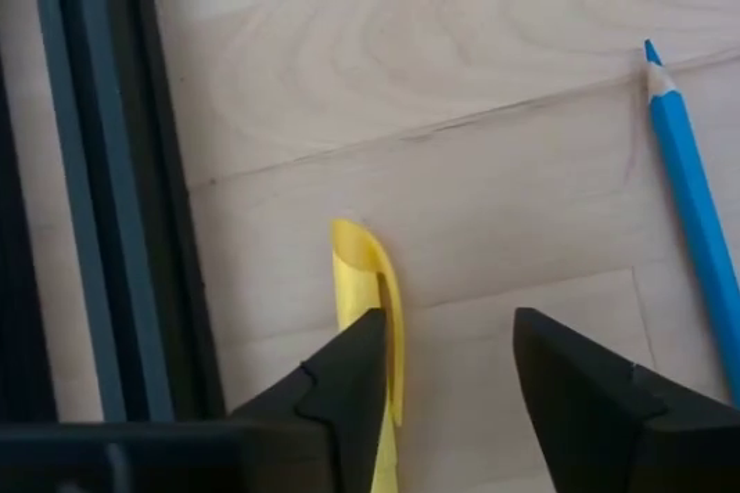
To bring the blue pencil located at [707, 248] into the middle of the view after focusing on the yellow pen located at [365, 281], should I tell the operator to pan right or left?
right
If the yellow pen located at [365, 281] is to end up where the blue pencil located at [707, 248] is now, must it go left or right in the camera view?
right
